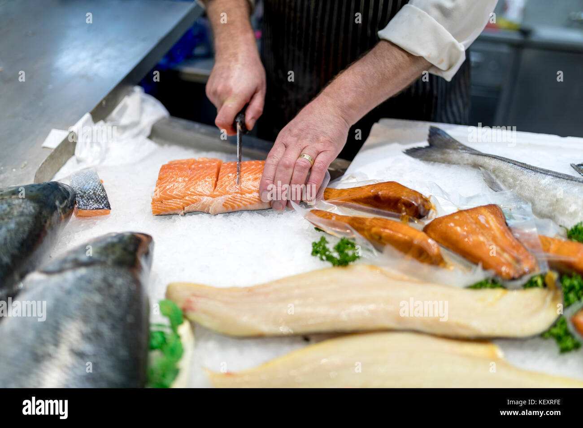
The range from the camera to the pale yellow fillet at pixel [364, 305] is 51.6 cm.
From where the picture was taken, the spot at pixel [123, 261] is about 51.5 cm away.
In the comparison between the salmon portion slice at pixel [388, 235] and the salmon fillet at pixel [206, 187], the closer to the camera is the salmon portion slice.
